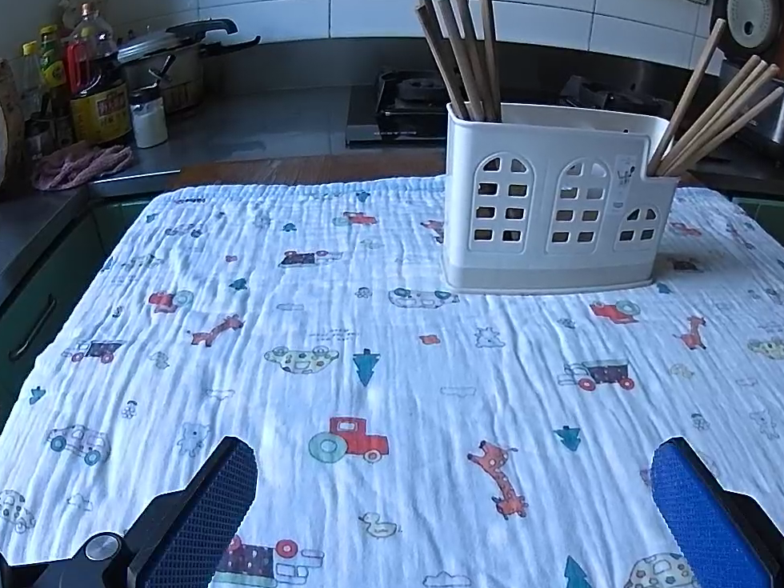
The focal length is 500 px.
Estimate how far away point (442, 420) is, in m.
0.289
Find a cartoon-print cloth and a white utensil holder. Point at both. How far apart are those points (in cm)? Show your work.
Cartoon-print cloth: at (455, 578), depth ≈ 20.8 cm
White utensil holder: at (553, 203), depth ≈ 35.9 cm
Difference in the image plane ≈ 21.7 cm
Depth difference = 35.9 − 20.8 = 15.1 cm
Total distance = √(difference in the image plane² + depth difference²) = √(21.7² + 15.1²) = 26.4 cm
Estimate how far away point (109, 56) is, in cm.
66.2
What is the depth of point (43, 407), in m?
0.252
